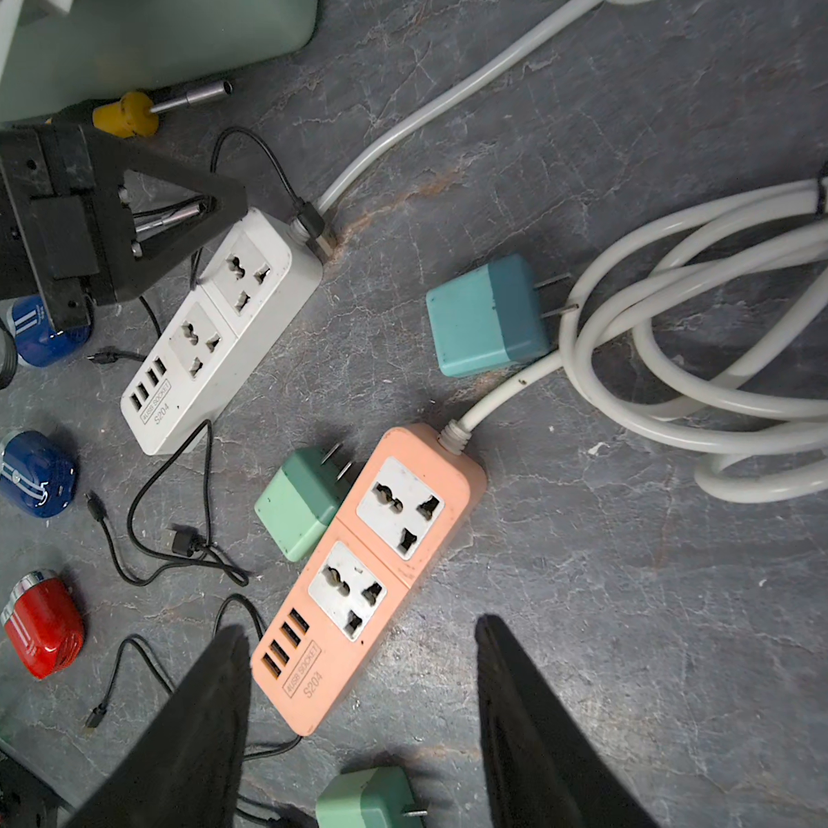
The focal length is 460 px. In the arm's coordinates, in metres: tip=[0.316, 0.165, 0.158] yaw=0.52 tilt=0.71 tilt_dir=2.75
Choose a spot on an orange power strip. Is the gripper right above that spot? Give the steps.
Orange power strip: at (310, 688)
Spot straight below the gripper: (502, 536)
Error right in the picture ≈ -0.092 m
Error up in the picture ≈ -0.076 m
Picture right, in the arm's axes = (cos(yaw), sin(yaw)) = (cos(0.52), sin(0.52)) = (0.868, 0.497)
Picture up, in the arm's axes = (-sin(yaw), cos(yaw)) = (-0.497, 0.868)
Move = error right * picture right + error up * picture up = -0.092 * (0.868, 0.497) + (-0.076) * (-0.497, 0.868) = (-0.042, -0.112) m
Target = tip + move = (0.316, 0.165) + (-0.042, -0.112) = (0.274, 0.053) m
Length of the move = sqrt((-0.042)^2 + (-0.112)^2) = 0.120 m
Lined up (within 0.02 m)? 0.120 >= 0.02, so no
